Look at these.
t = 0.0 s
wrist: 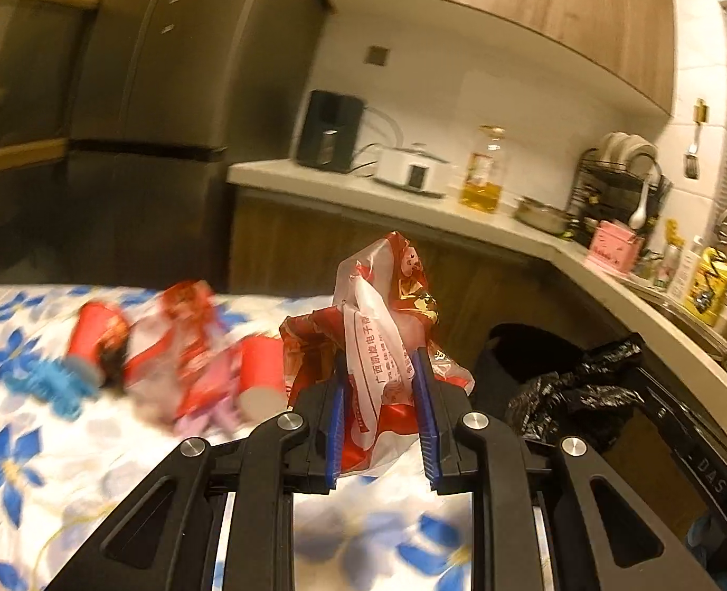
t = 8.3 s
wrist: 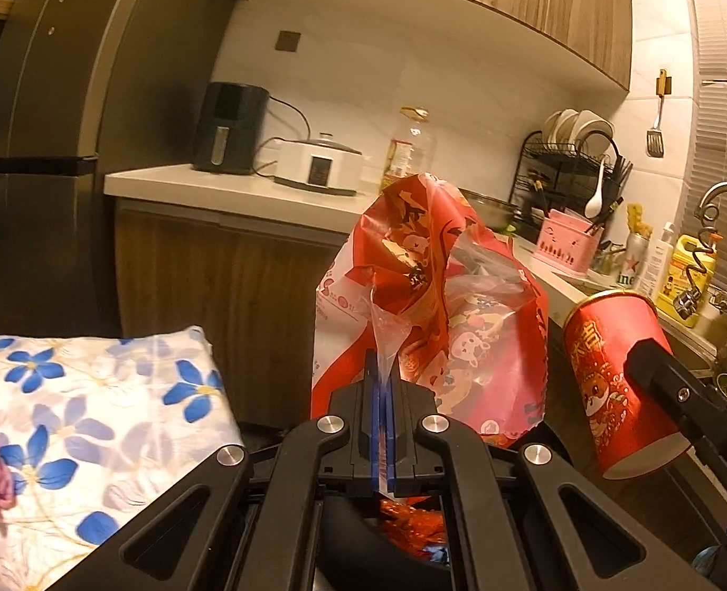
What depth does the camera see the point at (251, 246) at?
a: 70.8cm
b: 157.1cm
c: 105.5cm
a
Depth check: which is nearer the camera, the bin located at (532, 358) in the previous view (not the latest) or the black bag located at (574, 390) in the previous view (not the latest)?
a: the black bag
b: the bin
a
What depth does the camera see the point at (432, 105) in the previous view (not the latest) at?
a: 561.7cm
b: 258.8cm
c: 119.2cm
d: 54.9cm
c
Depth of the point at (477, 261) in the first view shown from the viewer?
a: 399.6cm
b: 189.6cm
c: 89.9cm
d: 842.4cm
c
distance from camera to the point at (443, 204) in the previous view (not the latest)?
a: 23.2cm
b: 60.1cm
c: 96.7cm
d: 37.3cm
c
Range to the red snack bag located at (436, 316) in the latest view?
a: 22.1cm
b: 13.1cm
b
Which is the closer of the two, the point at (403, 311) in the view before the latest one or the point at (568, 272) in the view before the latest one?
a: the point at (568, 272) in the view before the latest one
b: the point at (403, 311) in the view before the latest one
b
